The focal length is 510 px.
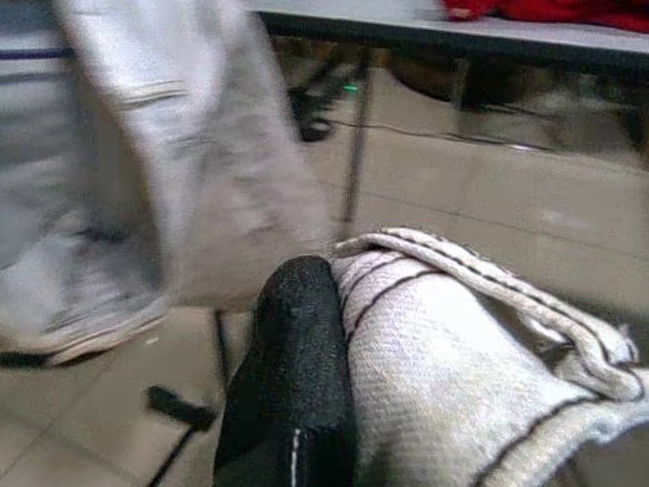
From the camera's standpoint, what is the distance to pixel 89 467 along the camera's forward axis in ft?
2.757

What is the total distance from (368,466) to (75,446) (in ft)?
3.194

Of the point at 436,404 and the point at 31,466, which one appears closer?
the point at 436,404

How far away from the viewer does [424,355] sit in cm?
6.4

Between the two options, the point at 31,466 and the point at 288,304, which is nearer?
the point at 288,304

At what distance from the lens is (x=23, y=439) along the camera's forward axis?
873mm

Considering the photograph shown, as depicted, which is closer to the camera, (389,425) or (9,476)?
(389,425)

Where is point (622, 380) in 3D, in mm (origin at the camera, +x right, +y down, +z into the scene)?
(36, 16, 62)

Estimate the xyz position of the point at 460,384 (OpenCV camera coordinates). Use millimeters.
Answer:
(16, 17, 61)

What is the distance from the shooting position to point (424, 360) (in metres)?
0.064

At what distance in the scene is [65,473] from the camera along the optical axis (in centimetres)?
83.4

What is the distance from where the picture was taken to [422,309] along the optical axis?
0.071 meters

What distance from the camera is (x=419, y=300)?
0.072 meters

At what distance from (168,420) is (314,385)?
0.936 meters

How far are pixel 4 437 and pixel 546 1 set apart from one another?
106.9 cm

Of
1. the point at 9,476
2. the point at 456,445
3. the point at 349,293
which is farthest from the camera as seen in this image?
the point at 9,476

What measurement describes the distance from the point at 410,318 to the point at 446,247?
0.018 meters

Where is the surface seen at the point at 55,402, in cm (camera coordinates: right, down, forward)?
(-50.0, 29.7, 92.1)

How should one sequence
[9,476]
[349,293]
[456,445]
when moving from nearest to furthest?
[456,445] → [349,293] → [9,476]

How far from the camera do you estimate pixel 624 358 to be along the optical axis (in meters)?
0.065

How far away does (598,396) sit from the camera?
0.062 m

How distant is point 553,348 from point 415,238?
0.027 metres
